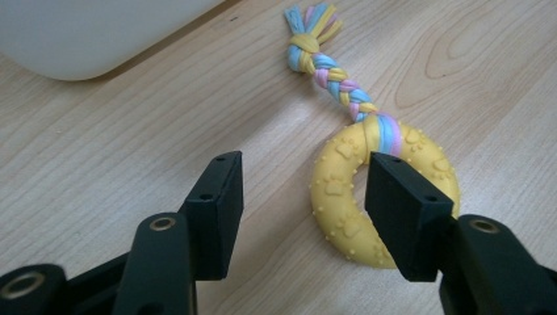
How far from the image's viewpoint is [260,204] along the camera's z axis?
0.465 feet

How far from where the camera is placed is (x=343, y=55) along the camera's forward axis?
0.17m

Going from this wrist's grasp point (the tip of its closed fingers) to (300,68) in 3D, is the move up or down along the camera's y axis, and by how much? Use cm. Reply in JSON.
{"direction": "up", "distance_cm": 5.5}

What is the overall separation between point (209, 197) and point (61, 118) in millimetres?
127

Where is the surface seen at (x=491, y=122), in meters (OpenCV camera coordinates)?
(0.124, -0.020, 0.163)

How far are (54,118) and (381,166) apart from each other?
165mm

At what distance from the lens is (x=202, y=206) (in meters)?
0.07

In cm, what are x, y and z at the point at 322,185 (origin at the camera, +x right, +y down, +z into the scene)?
(2.0, 1.3, 12.5)

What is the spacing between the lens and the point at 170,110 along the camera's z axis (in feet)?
0.51

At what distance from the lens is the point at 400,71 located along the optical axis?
0.17 meters

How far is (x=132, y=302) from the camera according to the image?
0.05 m

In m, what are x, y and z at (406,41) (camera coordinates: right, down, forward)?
(0.081, -0.073, 0.178)

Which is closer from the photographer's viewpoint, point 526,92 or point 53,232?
point 53,232

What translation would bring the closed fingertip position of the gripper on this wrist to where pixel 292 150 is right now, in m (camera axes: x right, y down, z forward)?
(-0.003, -0.010, 0.039)

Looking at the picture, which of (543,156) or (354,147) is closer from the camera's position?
(354,147)

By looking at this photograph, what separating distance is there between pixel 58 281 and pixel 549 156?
8.71 inches

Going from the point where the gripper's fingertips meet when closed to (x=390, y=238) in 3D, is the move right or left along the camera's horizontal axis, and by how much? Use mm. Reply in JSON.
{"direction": "right", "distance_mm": 23}

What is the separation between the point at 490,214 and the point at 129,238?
181 millimetres

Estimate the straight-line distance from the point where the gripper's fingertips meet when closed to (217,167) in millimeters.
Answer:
37

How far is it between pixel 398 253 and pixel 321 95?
0.344 ft

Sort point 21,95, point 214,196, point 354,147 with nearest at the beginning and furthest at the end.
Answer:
point 214,196 → point 354,147 → point 21,95

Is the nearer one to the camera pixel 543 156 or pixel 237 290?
pixel 237 290

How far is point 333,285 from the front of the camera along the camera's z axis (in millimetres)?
131

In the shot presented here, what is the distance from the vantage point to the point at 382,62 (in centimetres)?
17.2

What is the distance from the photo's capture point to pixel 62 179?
14.1cm

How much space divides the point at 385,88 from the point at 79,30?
0.16 meters

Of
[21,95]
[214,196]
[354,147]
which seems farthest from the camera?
[21,95]
